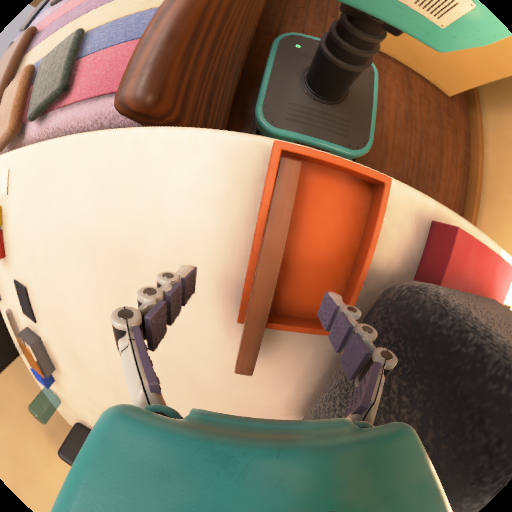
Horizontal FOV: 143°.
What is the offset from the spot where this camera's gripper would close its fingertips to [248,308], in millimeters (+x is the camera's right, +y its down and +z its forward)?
(-10, 18, 36)

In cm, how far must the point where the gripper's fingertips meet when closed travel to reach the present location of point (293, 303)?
8.6

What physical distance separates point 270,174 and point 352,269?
0.132 m

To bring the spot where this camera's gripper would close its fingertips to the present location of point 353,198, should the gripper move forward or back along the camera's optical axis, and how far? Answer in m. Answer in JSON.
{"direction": "forward", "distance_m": 0.040}

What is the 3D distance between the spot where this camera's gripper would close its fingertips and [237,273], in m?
0.078

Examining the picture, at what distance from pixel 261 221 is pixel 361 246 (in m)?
0.110

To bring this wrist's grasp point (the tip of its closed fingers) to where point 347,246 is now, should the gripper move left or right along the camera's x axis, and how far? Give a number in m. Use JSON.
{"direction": "right", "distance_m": 0.093}

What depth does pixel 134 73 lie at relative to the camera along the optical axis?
17.8cm

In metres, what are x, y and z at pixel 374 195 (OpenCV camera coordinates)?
(0.121, -0.062, 0.179)

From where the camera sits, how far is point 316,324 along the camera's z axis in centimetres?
21.5

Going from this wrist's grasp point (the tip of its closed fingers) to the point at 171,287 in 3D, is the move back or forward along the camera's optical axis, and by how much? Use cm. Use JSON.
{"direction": "back", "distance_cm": 3.6}

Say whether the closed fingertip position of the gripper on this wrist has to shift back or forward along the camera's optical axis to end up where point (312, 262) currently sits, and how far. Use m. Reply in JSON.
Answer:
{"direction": "forward", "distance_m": 0.060}

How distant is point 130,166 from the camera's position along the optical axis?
18.6 centimetres

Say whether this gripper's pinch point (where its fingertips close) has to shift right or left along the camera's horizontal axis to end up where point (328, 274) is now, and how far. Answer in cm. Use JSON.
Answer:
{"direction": "right", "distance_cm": 7.5}

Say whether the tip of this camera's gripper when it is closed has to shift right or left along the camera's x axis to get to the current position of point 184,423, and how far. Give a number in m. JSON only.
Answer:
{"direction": "left", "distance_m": 0.018}

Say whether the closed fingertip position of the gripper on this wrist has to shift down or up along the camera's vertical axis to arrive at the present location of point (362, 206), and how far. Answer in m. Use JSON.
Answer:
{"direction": "up", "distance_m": 0.082}

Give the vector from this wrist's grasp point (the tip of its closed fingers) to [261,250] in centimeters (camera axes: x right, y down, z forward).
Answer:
(0.2, -3.5, 2.7)

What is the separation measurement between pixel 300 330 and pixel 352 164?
0.173 metres

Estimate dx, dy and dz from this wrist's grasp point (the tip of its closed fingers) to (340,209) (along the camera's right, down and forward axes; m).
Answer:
(0.082, -0.077, 0.043)

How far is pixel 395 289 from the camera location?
179 mm
